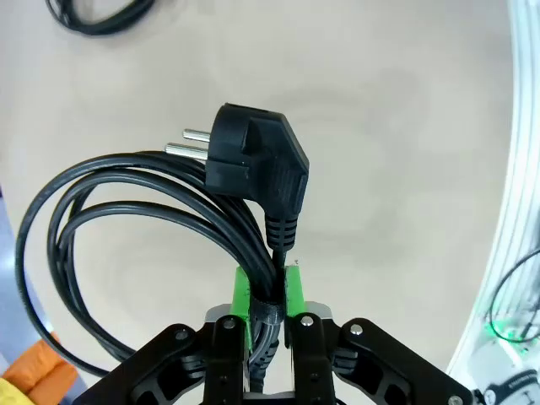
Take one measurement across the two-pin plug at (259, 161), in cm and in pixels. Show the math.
Physical span ≈ 3.4 cm
Opposite edges: (229, 195), (291, 128)
Span in the image = √((291 - 229)² + (195 - 128)²) = 91 px
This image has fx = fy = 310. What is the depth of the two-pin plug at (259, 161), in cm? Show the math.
Depth = focal length · physical span / span in the image = 310 · 3.4 / 91 = 11.6 cm
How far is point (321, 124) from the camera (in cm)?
24.0
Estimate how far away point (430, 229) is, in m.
0.265
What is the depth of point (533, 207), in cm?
38.9
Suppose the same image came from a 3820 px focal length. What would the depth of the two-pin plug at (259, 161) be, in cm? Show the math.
Depth = focal length · physical span / span in the image = 3820 · 3.4 / 91 = 142.7 cm
